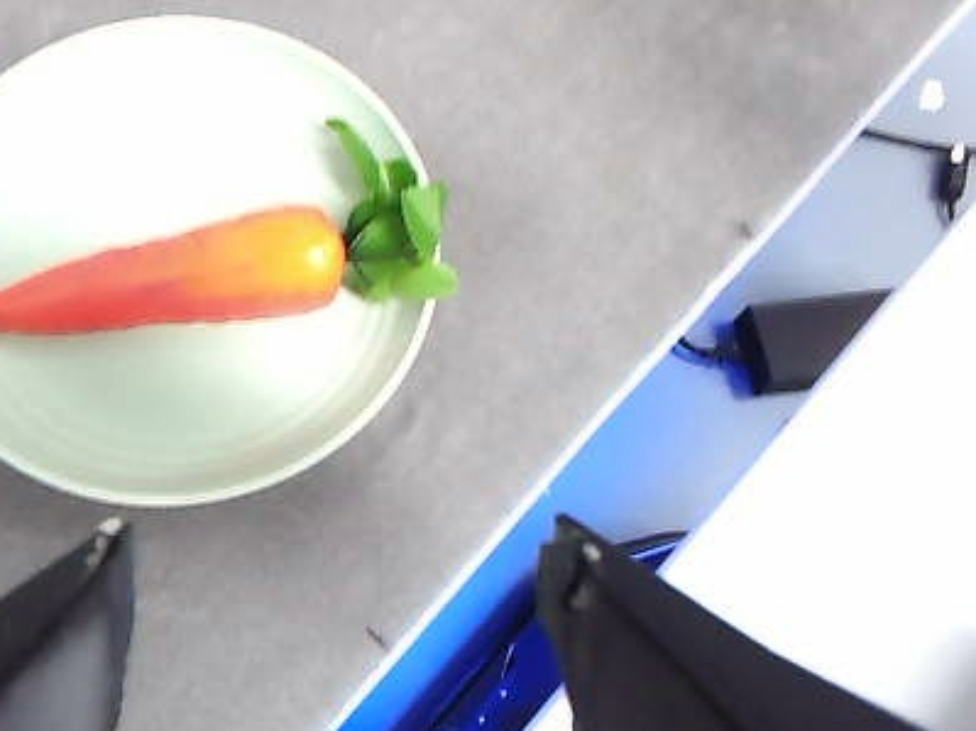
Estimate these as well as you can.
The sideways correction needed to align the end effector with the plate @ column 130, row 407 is 8.0 centimetres to the left.
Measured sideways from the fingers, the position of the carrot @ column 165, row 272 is 6.5 centimetres to the left.
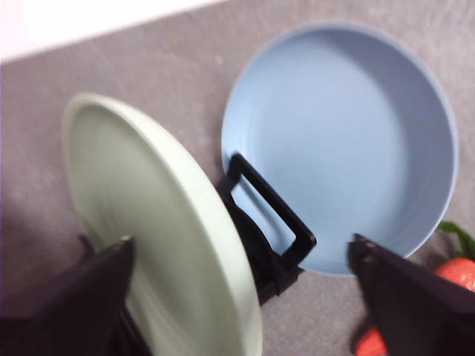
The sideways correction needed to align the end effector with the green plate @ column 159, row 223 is 4.6 centimetres to the left.
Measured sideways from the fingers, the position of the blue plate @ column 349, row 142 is 8.7 centimetres to the right.
